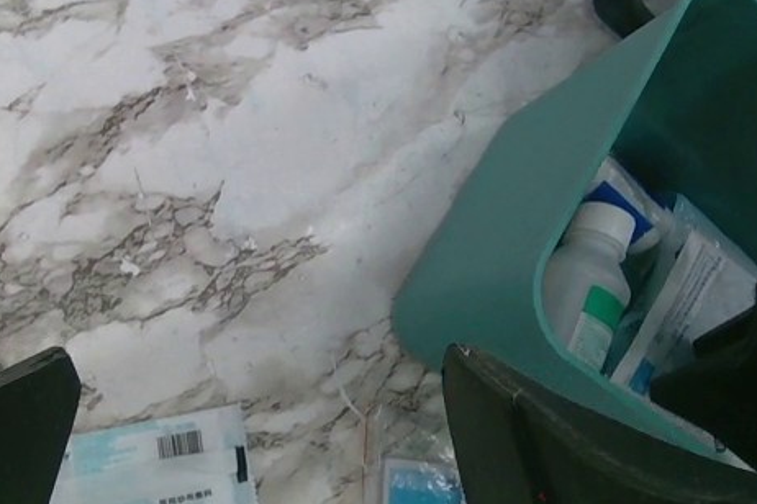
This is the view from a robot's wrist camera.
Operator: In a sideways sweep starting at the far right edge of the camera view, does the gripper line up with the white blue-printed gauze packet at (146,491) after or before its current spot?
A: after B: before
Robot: A
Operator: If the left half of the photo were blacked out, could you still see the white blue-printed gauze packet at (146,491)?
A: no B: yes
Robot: A
